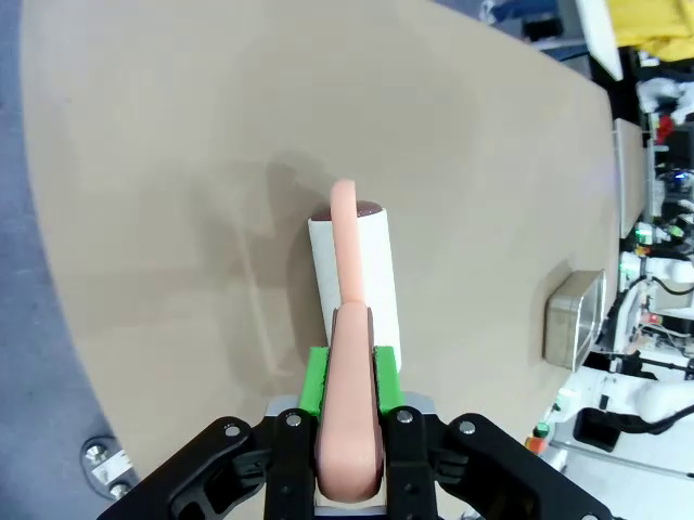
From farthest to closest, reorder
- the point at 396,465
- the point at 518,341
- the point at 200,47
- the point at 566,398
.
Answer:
the point at 566,398 > the point at 518,341 > the point at 200,47 > the point at 396,465

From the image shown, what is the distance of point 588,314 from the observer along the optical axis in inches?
24.24

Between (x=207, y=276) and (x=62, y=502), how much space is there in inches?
40.84

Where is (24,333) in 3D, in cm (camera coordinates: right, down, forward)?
(-71.1, 14.9, 65.7)

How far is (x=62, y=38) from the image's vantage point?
0.124 meters

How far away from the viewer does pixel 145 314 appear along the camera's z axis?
0.570ft

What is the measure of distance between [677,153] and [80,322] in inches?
198.60

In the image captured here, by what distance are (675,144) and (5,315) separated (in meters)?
5.305

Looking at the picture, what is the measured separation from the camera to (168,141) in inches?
6.74

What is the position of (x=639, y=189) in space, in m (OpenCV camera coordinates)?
(1.885, -0.495, 1.999)

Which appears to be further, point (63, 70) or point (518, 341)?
point (518, 341)

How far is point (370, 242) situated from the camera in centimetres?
19.5

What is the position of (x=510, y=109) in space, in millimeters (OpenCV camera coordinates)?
(188, -178, 399)

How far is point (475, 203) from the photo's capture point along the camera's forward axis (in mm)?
359

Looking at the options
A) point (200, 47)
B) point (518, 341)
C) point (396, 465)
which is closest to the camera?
point (396, 465)

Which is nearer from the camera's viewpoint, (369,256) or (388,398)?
(388,398)

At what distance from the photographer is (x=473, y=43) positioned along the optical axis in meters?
0.341

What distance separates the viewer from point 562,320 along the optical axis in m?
0.495

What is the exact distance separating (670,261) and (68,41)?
7.417 ft

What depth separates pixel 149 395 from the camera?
0.177 meters

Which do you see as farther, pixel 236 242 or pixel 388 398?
pixel 236 242

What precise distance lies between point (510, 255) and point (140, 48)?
1.323 ft

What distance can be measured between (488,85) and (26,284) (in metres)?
0.921
